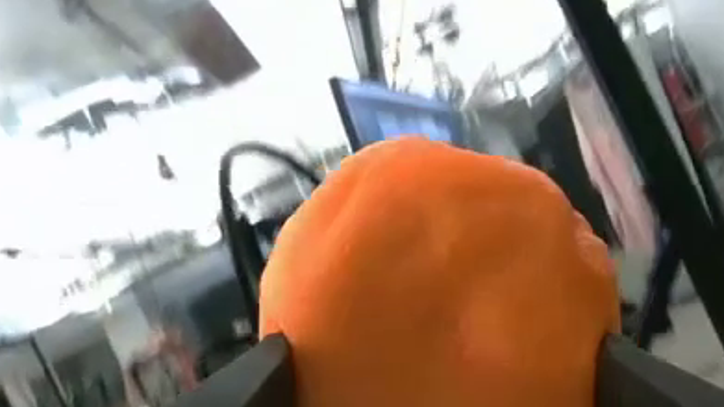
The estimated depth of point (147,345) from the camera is 181.8 in.
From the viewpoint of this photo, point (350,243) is 4.0 in away.
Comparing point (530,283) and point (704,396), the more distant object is point (530,283).
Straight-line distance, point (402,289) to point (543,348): 1.0 in.
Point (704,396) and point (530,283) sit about 1.2 in from each other.
